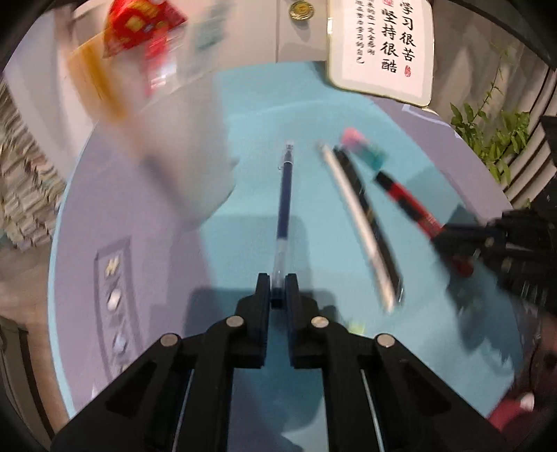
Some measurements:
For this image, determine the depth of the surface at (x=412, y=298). 0.122 meters.
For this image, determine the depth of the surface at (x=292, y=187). 0.166 meters.
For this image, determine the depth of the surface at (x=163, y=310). 0.115 meters.
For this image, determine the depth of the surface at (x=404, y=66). 0.225 meters.
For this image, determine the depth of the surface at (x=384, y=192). 0.167 meters.
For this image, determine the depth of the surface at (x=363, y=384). 0.047 meters.
